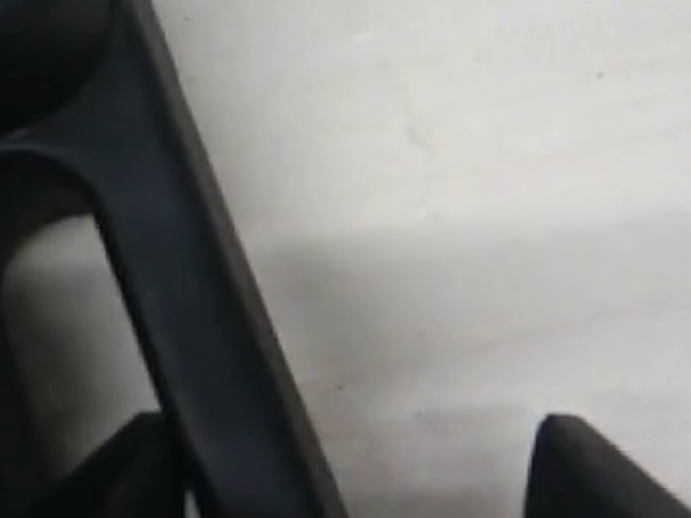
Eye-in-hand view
| real distance the surface at [433, 413] to the surface at [574, 263] | 3.2 cm. |
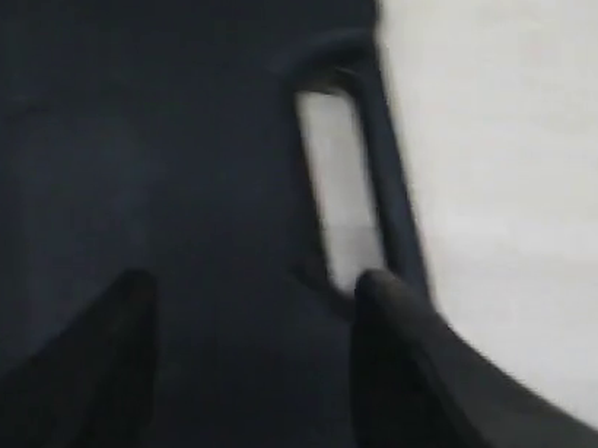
| real distance the surface at [562, 3] to the surface at [565, 43] | 2.0 cm. |
